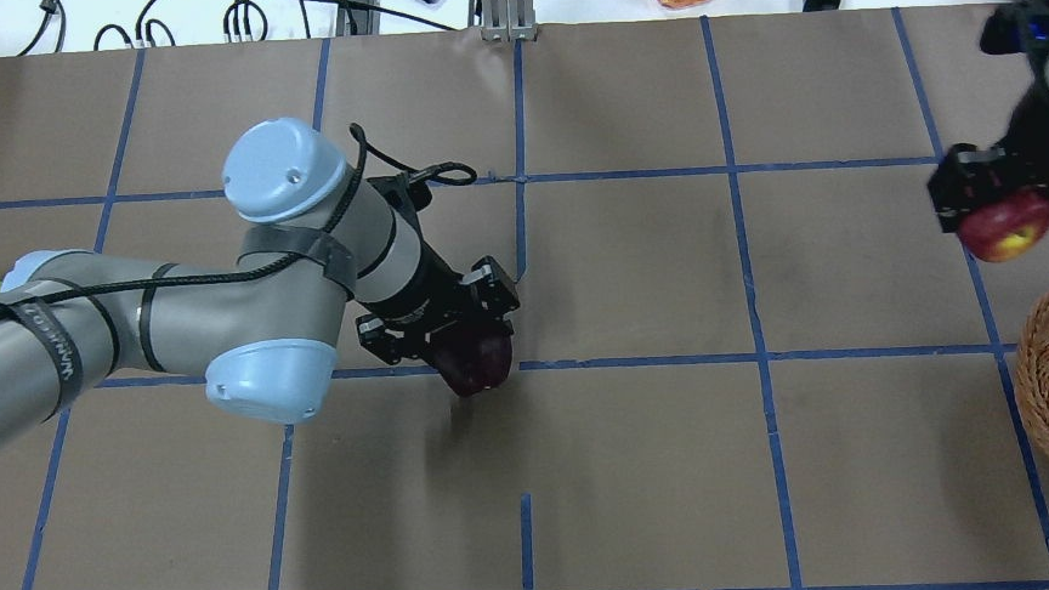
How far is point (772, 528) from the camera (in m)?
0.802
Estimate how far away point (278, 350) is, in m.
0.531
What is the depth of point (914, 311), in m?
0.886
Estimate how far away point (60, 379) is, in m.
0.488
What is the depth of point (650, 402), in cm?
86.0
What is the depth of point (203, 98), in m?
1.058
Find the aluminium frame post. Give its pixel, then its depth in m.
(508, 10), 1.026 m
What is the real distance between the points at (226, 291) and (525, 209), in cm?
48.4
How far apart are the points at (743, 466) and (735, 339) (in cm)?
13.9
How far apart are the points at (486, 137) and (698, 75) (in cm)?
27.2
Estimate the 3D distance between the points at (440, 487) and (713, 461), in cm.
26.9
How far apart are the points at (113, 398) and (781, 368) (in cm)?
69.9
